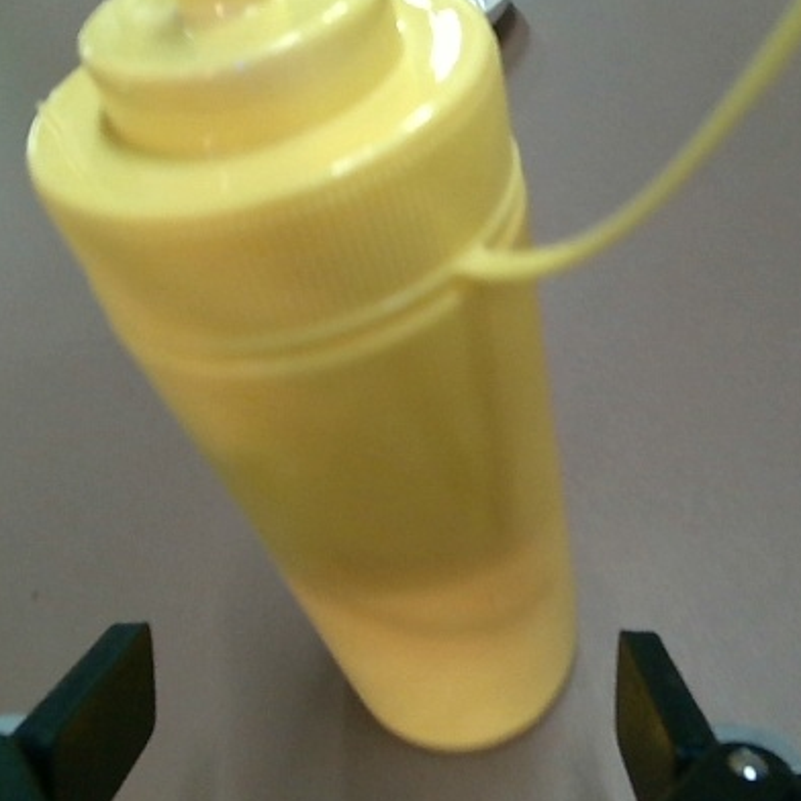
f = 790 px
Input: Need to align with the bottle at (272, 156): what's my horizontal and vertical correction?
Output: 0.3 inches left, 3.5 inches up
